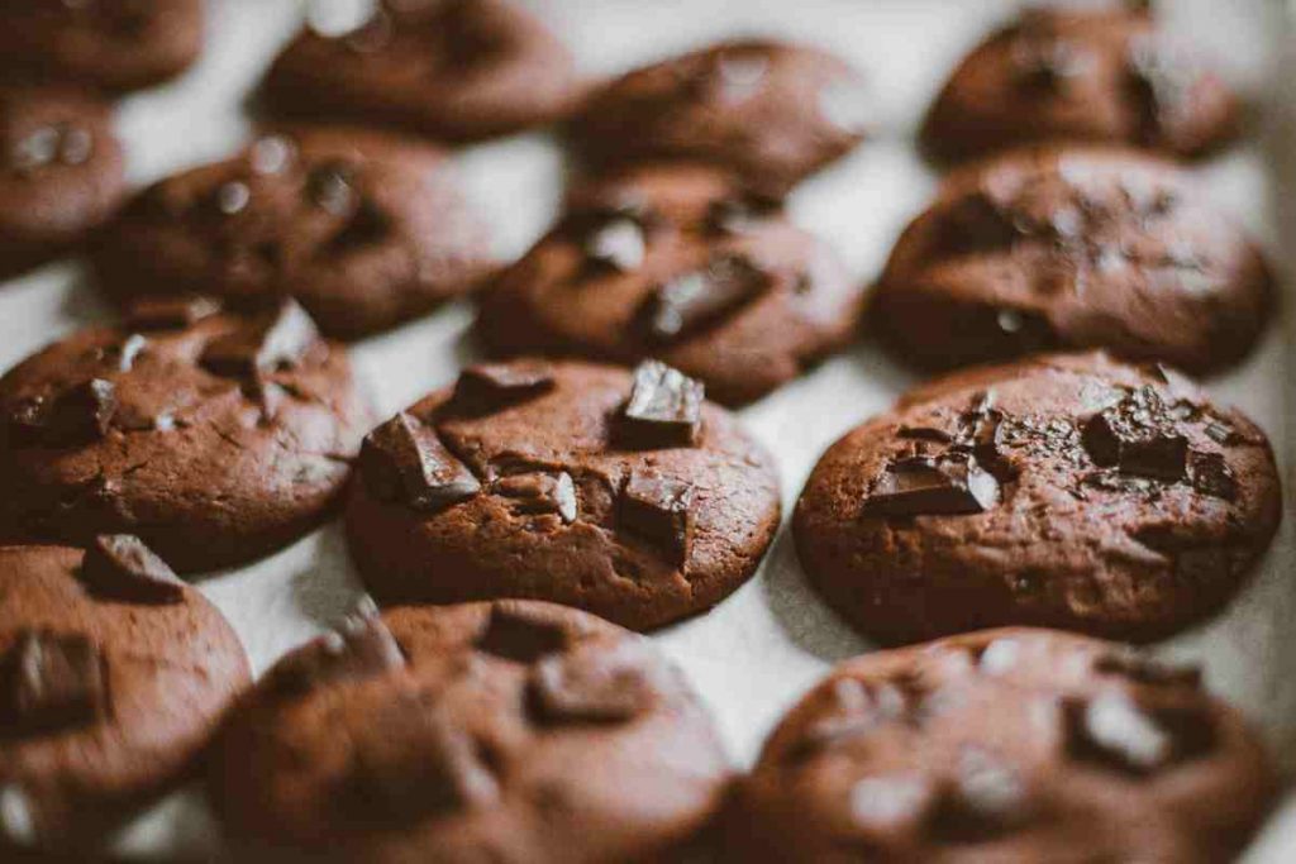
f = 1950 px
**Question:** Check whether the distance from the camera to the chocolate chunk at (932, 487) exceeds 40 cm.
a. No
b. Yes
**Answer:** a.

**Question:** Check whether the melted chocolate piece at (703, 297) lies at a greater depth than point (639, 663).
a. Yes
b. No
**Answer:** a.

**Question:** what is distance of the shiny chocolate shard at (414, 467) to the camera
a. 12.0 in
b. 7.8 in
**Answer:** a.

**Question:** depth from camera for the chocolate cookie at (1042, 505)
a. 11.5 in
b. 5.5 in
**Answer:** a.

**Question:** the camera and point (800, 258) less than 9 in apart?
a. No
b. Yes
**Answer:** a.

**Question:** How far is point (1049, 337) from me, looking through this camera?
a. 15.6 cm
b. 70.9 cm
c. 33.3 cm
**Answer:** c.

